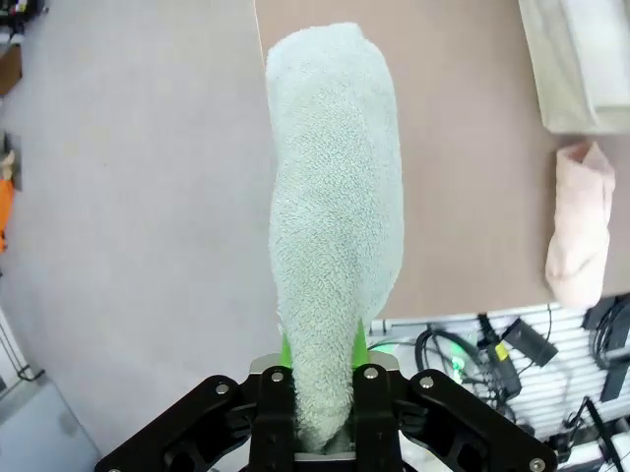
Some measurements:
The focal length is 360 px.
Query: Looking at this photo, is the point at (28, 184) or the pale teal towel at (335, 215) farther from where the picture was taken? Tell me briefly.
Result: The point at (28, 184) is deeper.
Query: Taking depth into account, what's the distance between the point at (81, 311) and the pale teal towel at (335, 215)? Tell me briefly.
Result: Close to 241.1 cm.
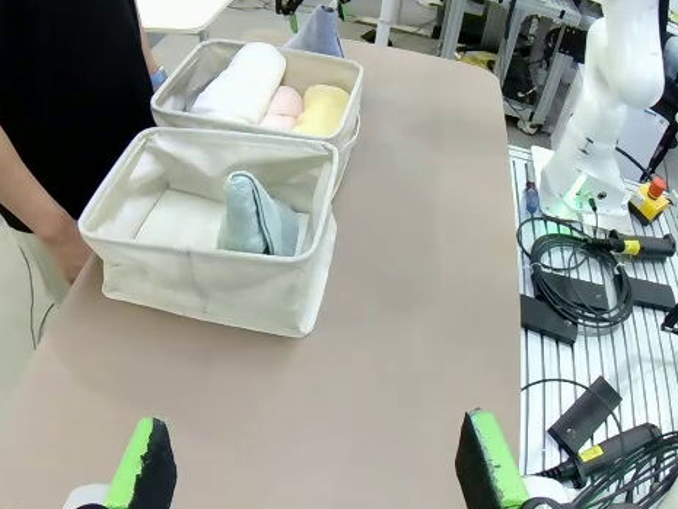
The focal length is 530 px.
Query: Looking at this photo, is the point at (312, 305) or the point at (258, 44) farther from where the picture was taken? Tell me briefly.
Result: The point at (258, 44) is deeper.
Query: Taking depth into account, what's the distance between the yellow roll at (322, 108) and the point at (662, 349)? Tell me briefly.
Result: Close to 75.4 cm.
